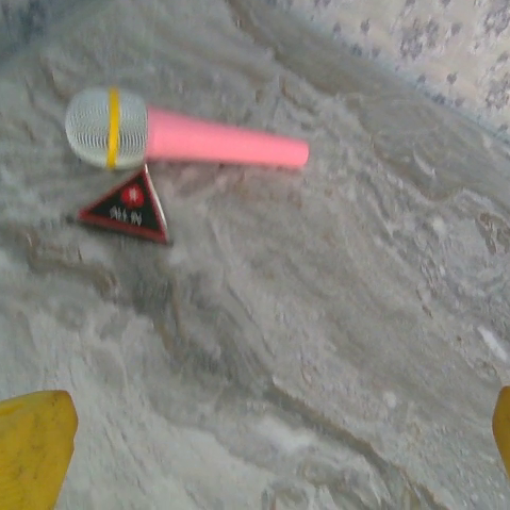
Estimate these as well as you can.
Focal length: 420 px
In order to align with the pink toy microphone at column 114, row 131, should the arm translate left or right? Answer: Left, I think.
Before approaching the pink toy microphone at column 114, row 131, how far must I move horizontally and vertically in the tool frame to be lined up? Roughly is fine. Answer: Shift 11 centimeters left and 3 centimeters up.
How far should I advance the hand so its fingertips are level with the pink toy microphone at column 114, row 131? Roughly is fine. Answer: The pink toy microphone at column 114, row 131 is 20 centimeters ahead.
